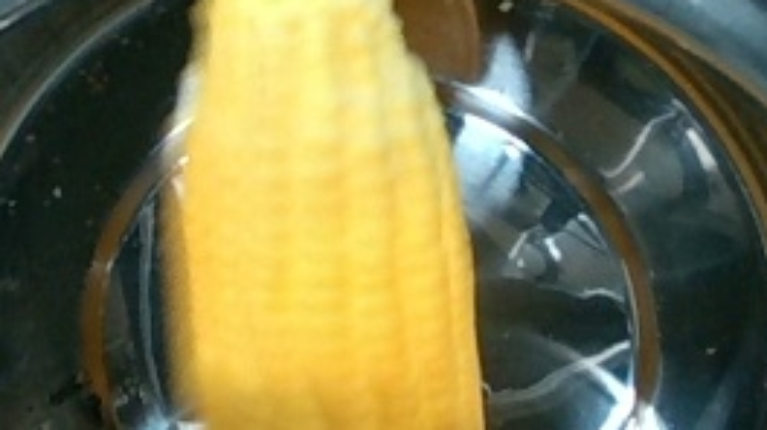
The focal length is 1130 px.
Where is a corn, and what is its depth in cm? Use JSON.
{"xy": [329, 341], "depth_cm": 16.8}
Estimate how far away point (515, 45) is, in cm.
22.6
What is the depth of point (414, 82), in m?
0.164
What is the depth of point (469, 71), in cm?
23.2
